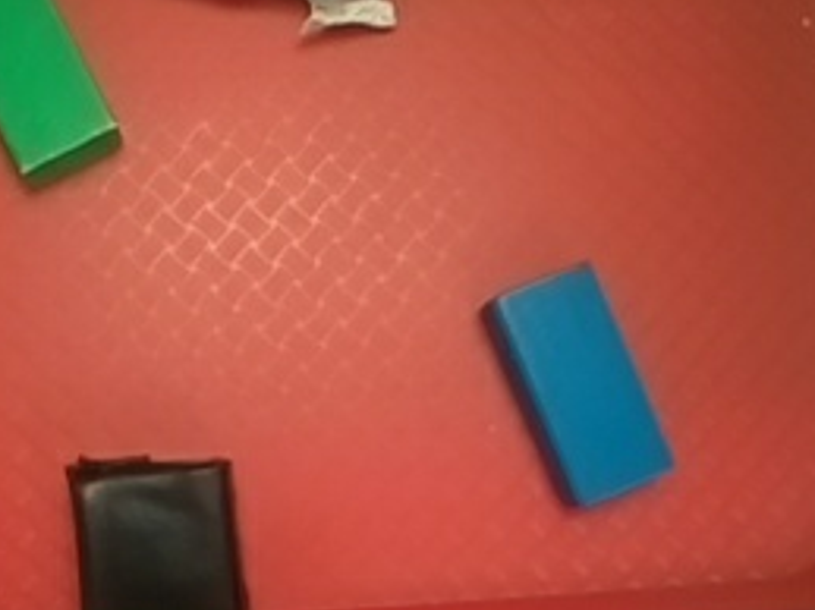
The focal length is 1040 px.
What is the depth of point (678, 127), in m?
0.306
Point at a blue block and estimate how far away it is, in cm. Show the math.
Location: (574, 378)
Endpoints: (534, 284), (626, 495)
Apparent size = sqrt((626 - 534)**2 + (495 - 284)**2) = 230 px
Actual size ~ 6.5 cm
Distance from the camera = focal length * actual size / apparent size = 1040 * 6.5 / 230 = 29.4 cm
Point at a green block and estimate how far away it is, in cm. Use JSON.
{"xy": [26, 64], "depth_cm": 29.4}
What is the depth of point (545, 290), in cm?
29.3
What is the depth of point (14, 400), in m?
0.297
